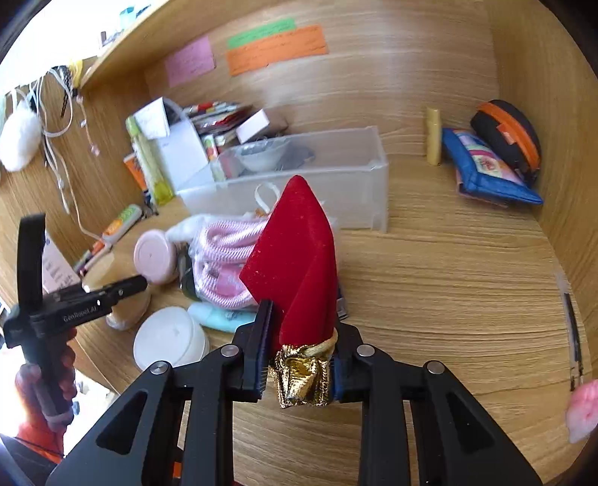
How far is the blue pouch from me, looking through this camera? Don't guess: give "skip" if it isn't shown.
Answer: 202 mm
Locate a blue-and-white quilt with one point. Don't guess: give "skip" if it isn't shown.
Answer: skip
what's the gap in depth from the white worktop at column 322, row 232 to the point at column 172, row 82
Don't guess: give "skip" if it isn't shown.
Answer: skip
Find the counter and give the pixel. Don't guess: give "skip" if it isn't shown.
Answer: column 449, row 300
